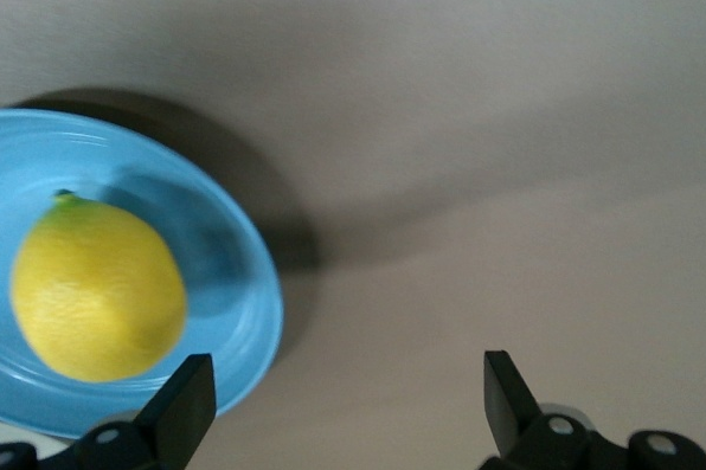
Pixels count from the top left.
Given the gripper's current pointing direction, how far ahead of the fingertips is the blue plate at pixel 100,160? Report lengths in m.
0.062m

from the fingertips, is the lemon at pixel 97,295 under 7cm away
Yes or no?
No

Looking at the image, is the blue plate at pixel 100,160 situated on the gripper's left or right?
Left

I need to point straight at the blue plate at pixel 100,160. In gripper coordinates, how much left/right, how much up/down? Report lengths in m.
Left by 0.122m, up by 0.068m

